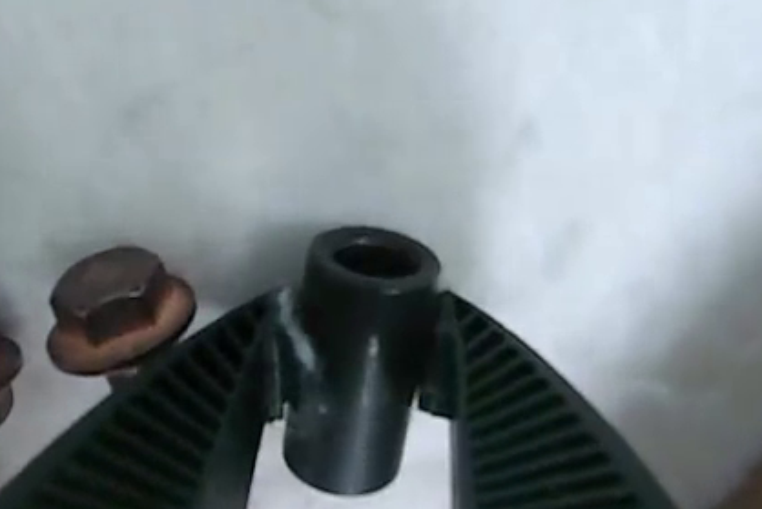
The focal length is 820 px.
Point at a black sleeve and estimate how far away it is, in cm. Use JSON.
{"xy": [360, 380], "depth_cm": 10.3}
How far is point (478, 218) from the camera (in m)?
0.110
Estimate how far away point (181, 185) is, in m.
0.109
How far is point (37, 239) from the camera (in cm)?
11.3
